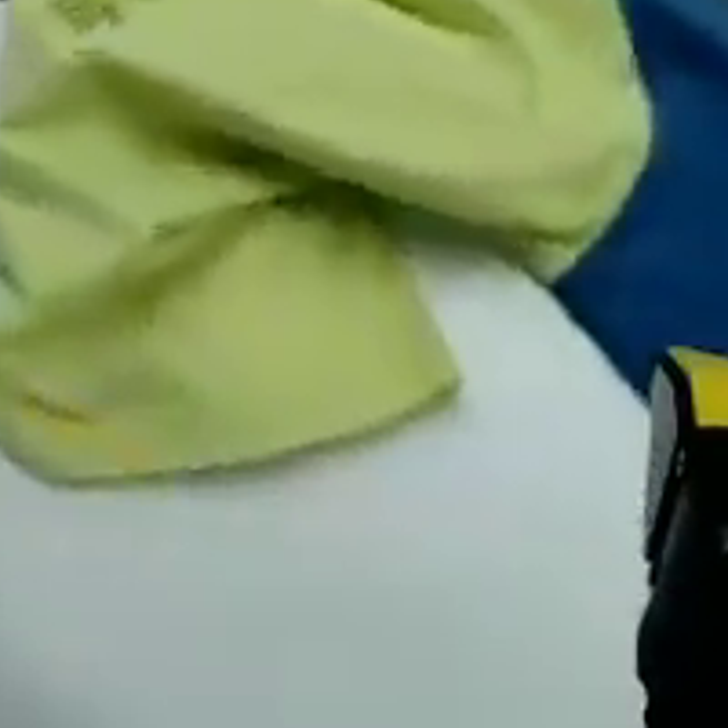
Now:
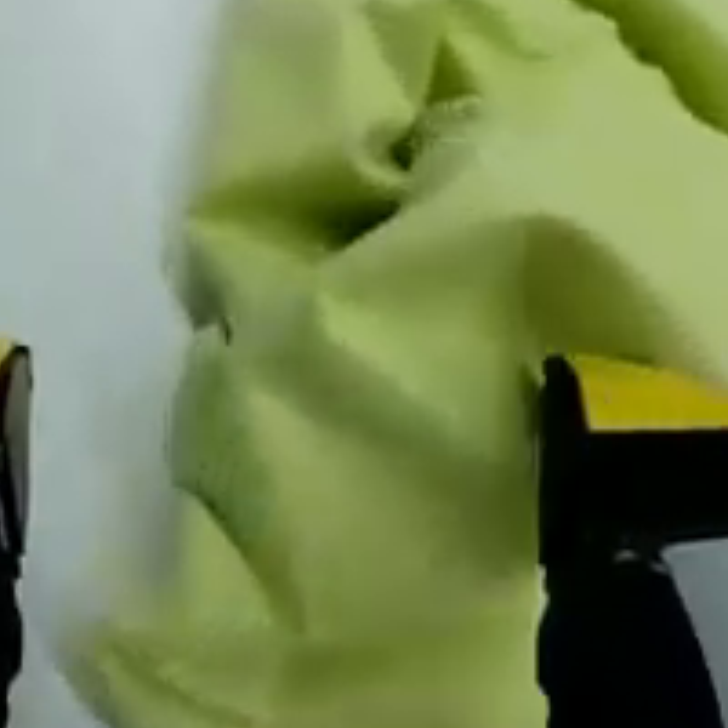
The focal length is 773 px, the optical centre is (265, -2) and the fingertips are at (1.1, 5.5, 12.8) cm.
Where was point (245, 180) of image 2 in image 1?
[13, 156]
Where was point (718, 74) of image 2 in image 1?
out of view
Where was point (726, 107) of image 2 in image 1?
out of view
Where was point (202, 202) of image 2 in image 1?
out of view
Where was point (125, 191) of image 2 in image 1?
out of view
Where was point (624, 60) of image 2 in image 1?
out of view
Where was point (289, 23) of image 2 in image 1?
[23, 41]
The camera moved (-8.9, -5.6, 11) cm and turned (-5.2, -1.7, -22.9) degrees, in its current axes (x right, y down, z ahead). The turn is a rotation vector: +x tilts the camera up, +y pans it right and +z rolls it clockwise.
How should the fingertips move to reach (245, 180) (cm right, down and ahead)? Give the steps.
Same point in image 1: (13, 156)
Lens distortion: significant, but it mostly cancels in the depth
With the camera's turn undone = (13, 156) rotated by (5.2, 1.7, 22.9) degrees = (13, -19)
Parallax in x = 13 − 245 = -232 px
Pixels from centre = 13 − 265 = -252 px
Depth = (focal length × move right − pixels from centre × move ahead) ÷ parallax = (773 × (-8.9) − (-252) × 11) ÷ (-232) = (-6879.7 − (-2772)) ÷ (-232) = -4107.7 ÷ (-232) = 17.7 cm
Right of the camera = (x − centre x) × depth ÷ focal length = (245 − 265) × 17.7 ÷ 773 = -0.5 cm
Down from the camera = (y − centre y) × depth ÷ focal length = (180 − (-2)) × 17.7 ÷ 773 = 4.2 cm
Offset = (right, down, depth) − fingertips = (-0.5, 4.2, 17.7) − (1.1, 5.5, 12.8) = (-1.6, -1.3, 4.9) cm
Between the fingers? no
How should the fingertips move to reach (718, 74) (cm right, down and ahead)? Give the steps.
Same point in image 1: out of view, so can't triangulate
Depth ≈ 21.1 cm
Right of the camera ≈ 14.1 cm
Down from the camera ≈ 2.4 cm
Offset = (right, down, depth) − fingertips = (14.1, 2.4, 21.1) − (1.1, 5.5, 12.8) = (13.0, -3.1, 8.3) cm
Between the fingers? no
